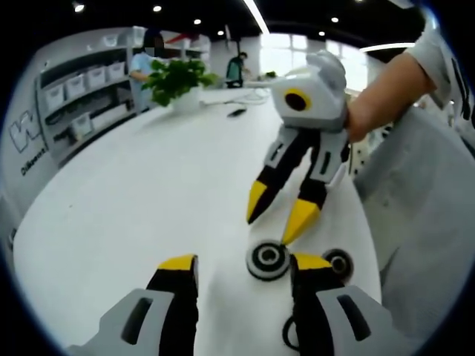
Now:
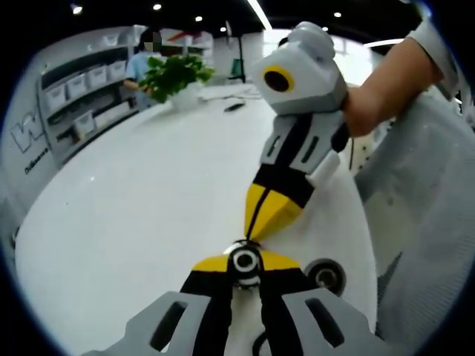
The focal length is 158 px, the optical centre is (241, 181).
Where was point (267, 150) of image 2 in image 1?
moved
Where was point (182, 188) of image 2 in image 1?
[198, 191]
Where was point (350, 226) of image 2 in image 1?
[353, 223]
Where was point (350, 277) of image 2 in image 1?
[357, 263]
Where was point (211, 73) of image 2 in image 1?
[214, 79]
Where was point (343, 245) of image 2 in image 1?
[348, 238]
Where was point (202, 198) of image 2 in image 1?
[219, 200]
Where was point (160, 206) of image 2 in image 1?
[178, 208]
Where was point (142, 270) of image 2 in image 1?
hidden
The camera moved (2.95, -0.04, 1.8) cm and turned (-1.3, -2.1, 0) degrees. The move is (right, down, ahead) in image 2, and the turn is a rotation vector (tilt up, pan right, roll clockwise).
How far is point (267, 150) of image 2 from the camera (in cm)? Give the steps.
Same point in image 1: it moved, so can't triangulate
Estimated depth ≈ 15.8 cm
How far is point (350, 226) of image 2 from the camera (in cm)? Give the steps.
Same point in image 1: (353, 223)
Lens distortion: too large to triangulate
Estimated depth ≈ 15.1 cm
